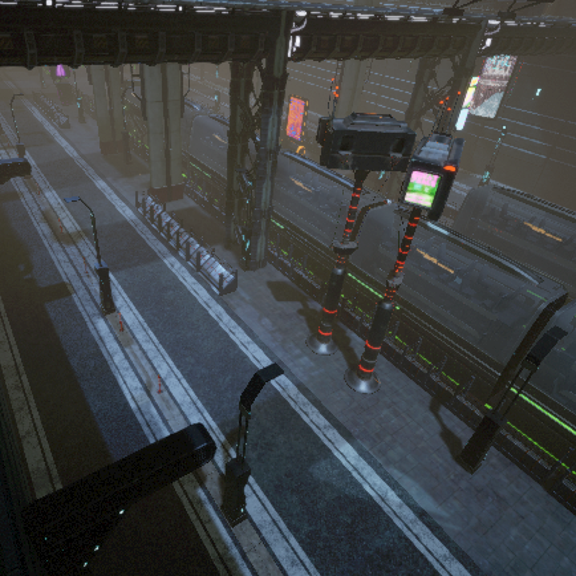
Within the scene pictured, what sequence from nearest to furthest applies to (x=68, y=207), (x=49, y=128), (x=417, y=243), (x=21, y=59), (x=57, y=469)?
(x=21, y=59) → (x=57, y=469) → (x=417, y=243) → (x=68, y=207) → (x=49, y=128)

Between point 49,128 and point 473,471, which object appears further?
point 49,128

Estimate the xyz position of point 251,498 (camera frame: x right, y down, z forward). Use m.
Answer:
(-1.15, 6.36, 12.89)

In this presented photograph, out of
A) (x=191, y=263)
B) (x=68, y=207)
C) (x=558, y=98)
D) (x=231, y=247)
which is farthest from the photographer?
(x=558, y=98)

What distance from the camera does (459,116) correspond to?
27368 millimetres

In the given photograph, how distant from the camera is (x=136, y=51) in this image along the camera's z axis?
530 inches

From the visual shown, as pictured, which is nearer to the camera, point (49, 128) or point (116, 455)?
point (116, 455)

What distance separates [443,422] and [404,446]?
6.92 feet

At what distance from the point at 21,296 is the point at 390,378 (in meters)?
16.9

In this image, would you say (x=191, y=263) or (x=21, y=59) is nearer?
(x=21, y=59)

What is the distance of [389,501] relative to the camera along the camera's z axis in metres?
13.5

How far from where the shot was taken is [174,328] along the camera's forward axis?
1845cm

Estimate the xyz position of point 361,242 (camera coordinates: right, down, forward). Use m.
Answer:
(3.40, -2.18, 20.44)

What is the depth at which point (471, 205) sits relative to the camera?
2354 cm

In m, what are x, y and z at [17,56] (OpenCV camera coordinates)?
(-7.84, -6.72, 11.57)

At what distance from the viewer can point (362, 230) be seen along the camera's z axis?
20.0 m

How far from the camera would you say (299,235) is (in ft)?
76.4

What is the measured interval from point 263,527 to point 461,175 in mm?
35561

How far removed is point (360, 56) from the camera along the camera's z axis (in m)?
20.0

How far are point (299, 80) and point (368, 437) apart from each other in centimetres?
4973

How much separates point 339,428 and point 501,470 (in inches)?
213

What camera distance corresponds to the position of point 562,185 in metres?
35.3

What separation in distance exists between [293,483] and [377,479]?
273 centimetres
